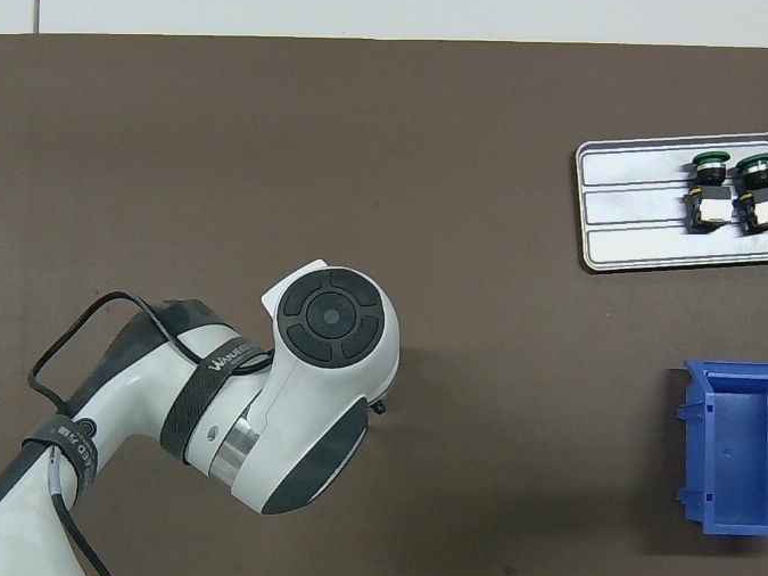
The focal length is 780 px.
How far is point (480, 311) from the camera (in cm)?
86.3
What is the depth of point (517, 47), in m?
0.884
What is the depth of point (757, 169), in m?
0.850
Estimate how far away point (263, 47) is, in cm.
88.2
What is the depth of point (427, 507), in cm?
84.3
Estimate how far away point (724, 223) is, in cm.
86.1
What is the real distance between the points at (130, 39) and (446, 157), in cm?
38.3
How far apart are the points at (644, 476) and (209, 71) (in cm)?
66.1
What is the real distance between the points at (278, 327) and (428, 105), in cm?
49.5
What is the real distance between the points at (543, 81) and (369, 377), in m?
0.537
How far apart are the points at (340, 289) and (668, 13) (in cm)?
65.0
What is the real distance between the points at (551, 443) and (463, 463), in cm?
9.8
